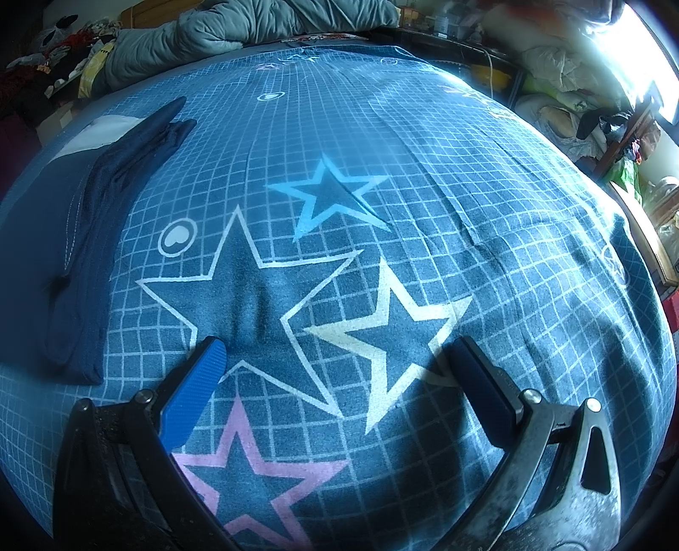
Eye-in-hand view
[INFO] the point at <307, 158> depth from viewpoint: 0.172 m
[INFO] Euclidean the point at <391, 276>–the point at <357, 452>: 0.073 m
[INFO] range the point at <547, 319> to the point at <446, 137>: 0.171 m
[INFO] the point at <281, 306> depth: 0.104 m
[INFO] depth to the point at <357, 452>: 0.074 m
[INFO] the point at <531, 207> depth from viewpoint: 0.139 m
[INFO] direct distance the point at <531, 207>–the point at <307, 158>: 0.159 m
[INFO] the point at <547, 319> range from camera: 0.098 m
